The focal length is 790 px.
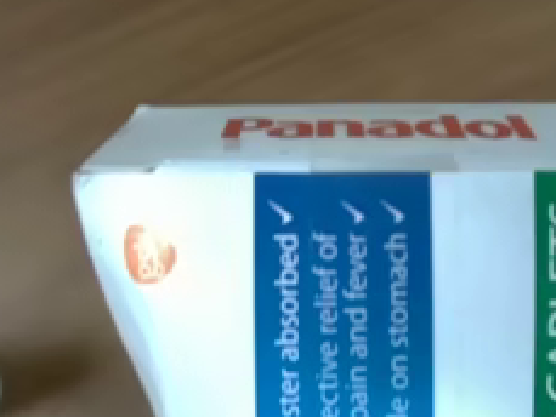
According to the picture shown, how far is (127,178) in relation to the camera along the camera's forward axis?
64 mm

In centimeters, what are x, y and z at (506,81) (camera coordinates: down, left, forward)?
(-5.5, -9.8, 32.9)

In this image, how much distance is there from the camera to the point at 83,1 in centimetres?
35.1

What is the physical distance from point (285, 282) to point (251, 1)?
0.299 meters

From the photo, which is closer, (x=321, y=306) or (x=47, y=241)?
(x=321, y=306)

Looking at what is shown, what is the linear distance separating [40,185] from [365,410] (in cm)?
28.8

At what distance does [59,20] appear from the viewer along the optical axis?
0.350 meters

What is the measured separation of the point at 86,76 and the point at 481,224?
0.303m

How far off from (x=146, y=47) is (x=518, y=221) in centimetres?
30.1

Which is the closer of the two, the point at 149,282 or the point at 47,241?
the point at 149,282

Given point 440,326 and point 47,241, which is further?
point 47,241

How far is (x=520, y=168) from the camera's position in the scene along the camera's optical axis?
0.060 m

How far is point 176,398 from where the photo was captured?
0.218 ft

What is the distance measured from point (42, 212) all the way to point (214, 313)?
279 mm

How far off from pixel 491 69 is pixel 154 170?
0.958 ft

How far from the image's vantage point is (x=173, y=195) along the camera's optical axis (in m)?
0.063

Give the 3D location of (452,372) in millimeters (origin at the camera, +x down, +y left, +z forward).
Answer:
(13, -14, 63)

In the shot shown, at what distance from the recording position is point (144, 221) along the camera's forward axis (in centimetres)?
6.4

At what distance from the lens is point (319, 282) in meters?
0.063

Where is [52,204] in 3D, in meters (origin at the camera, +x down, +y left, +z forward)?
(-0.001, 0.089, 0.330)

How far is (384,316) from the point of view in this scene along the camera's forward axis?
0.063 m
